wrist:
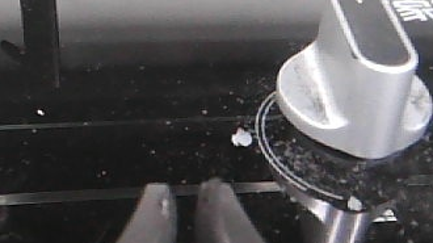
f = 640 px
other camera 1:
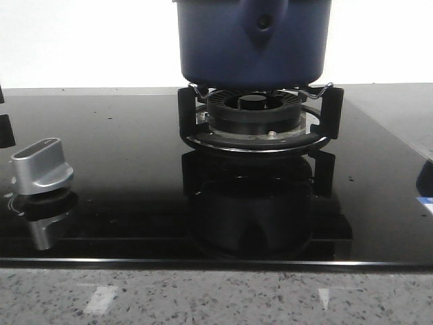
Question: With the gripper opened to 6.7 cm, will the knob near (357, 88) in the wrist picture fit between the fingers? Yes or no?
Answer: Yes

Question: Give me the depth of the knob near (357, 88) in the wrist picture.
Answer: ~16.8 cm

